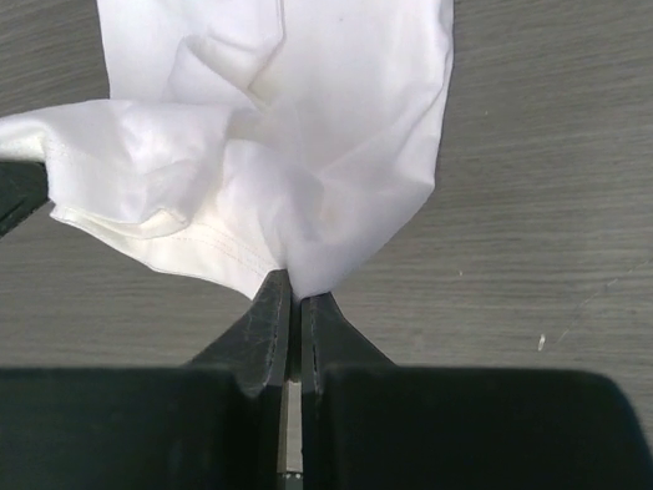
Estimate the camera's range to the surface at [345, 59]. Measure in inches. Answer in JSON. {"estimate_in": 10.2}
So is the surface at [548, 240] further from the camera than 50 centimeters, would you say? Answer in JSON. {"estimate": false}
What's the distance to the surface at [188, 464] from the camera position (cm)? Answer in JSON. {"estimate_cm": 3.2}
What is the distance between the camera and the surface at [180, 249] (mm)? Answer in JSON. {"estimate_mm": 171}
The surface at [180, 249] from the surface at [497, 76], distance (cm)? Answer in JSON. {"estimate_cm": 17.5}
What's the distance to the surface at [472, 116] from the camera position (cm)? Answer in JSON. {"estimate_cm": 24.9}
